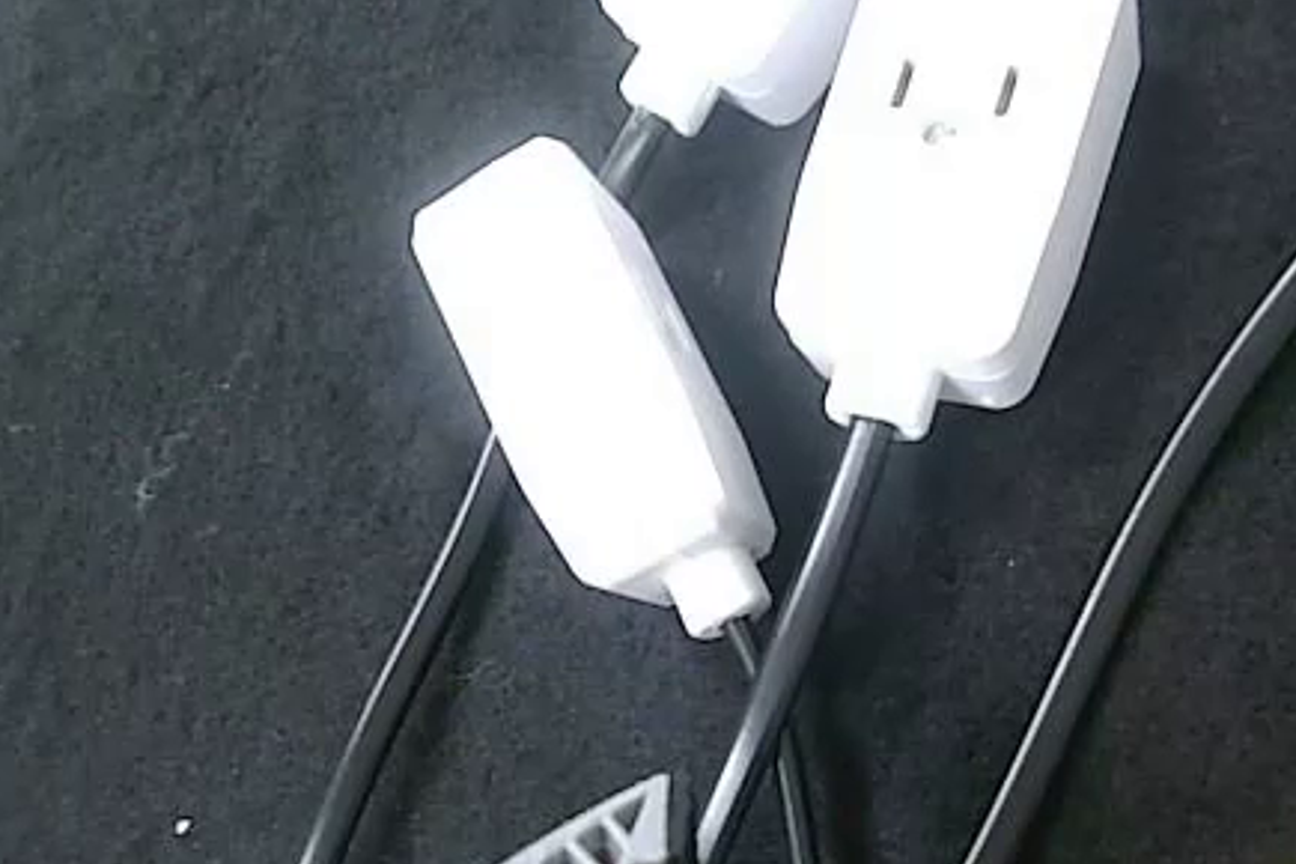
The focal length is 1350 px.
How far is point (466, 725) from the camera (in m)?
0.175
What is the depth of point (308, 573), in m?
0.189
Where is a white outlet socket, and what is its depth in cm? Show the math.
Pixel: (972, 168)
Edges: (815, 136), (1096, 217)
Span in pixels = √((1096 − 815)² + (217 − 136)²) = 292 px
True span ≈ 3.3 cm
Depth = focal length × true span / span in pixels = 1350 × 3.3 / 292 = 15.3 cm
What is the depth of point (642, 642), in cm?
16.9
